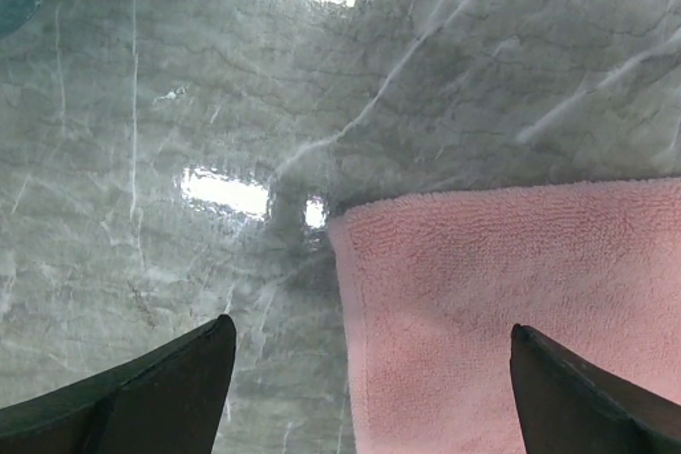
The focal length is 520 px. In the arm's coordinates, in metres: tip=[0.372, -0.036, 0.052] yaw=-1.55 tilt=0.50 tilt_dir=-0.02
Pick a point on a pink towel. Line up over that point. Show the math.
Pink towel: pixel (677, 283)
Where the gripper would land: (373, 279)
Offset right in the picture ~ 0.108 m
Offset up in the picture ~ 0.002 m
Picture right, in the arm's axes = (cos(yaw), sin(yaw)) = (cos(-1.55), sin(-1.55)) = (0.021, -1.000)
Picture up, in the arm's axes = (-sin(yaw), cos(yaw)) = (1.000, 0.021)
Move = offset right * picture right + offset up * picture up = 0.108 * (0.021, -1.000) + 0.002 * (1.000, 0.021) = (0.004, -0.108) m
New position = tip + move = (0.372, -0.036) + (0.004, -0.108) = (0.376, -0.144) m
Length of the move = sqrt(0.004**2 + (-0.108)**2) = 0.108 m
Lined up already (within 0.02 m)? 0.108 >= 0.02, so no
